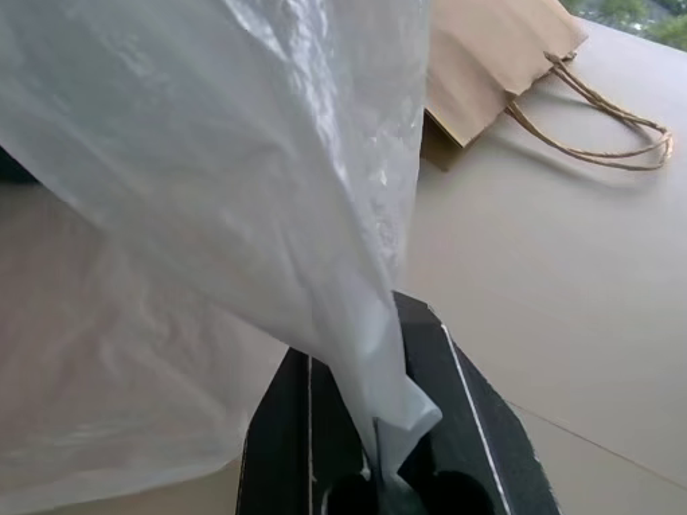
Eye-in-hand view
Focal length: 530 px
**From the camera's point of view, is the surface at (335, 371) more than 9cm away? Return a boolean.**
false

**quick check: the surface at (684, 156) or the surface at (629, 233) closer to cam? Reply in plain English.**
The surface at (629, 233), it seems.

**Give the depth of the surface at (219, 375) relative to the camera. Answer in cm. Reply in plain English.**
I'd say 17.3cm.

